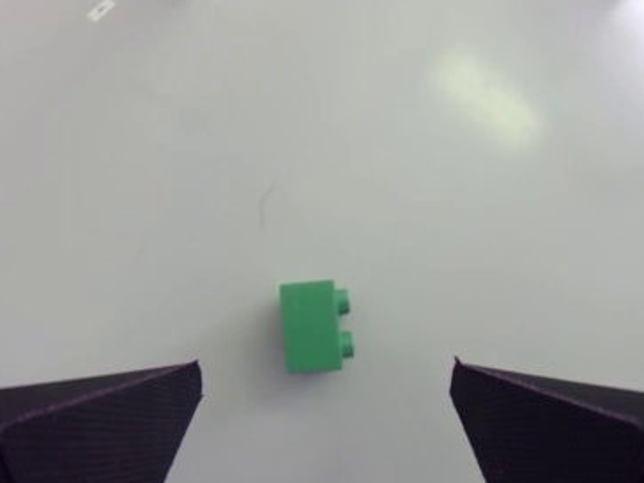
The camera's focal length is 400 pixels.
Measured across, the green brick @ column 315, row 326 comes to 20 mm.
